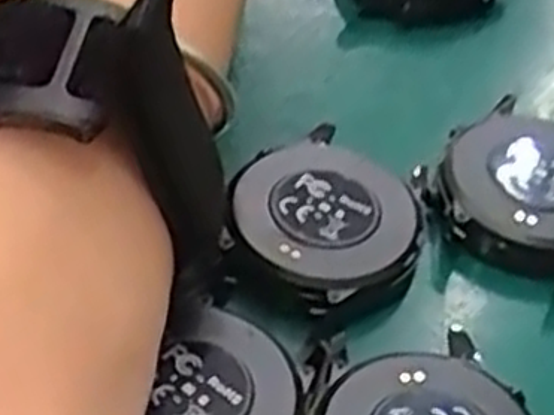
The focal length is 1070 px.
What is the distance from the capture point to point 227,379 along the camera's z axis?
0.200m

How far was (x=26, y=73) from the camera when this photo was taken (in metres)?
0.177

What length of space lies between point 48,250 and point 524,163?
0.131m

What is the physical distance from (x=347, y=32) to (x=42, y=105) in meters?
0.154

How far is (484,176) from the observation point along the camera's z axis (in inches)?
9.82

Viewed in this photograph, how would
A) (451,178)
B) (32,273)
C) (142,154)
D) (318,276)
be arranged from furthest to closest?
(451,178) → (318,276) → (142,154) → (32,273)

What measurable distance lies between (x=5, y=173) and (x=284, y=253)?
74 millimetres

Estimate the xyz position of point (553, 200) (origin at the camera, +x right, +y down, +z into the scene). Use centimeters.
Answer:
(6.2, -0.1, 24.5)

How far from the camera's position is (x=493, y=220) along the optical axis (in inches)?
9.51

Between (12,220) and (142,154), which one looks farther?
(142,154)

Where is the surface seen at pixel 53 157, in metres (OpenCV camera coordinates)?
(-0.037, -0.008, 0.174)

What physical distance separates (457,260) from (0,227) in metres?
0.116

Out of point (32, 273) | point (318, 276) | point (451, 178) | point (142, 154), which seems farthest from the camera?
point (451, 178)

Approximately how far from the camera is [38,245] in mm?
166

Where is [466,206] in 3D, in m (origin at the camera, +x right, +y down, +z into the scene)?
(0.043, 0.000, 0.243)

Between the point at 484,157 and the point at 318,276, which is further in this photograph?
the point at 484,157

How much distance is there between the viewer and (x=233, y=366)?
0.667ft

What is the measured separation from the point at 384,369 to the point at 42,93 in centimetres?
8.5

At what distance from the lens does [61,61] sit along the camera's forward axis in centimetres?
18.0

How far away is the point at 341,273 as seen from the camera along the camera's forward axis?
0.224m

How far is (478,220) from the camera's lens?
0.244 metres

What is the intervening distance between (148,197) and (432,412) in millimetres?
67
